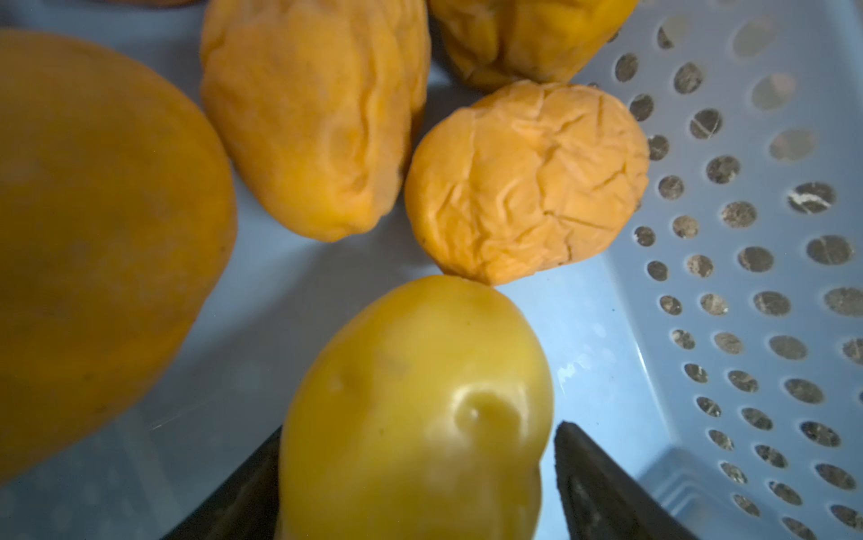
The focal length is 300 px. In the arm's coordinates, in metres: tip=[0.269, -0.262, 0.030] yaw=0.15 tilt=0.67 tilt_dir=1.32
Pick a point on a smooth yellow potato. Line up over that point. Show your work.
Smooth yellow potato: pixel (411, 373)
Where the gripper would land: (428, 440)
Error right in the picture: about -0.013 m
Error up in the picture: about 0.025 m
Picture right, in the arm's axes = (cos(yaw), sin(yaw)) = (cos(0.15), sin(0.15)) = (0.989, 0.149)
Picture up, in the arm's axes = (-sin(yaw), cos(yaw)) = (-0.149, 0.989)
Move = error right * picture right + error up * picture up = -0.013 * (0.989, 0.149) + 0.025 * (-0.149, 0.989) = (-0.017, 0.023) m
New position = tip + move = (0.269, -0.262) + (-0.017, 0.023) = (0.252, -0.239) m
Length of the move = sqrt((-0.017)^2 + 0.023^2) = 0.029 m
Lined up before moving (within 0.02 m)? 0.029 >= 0.02, so no
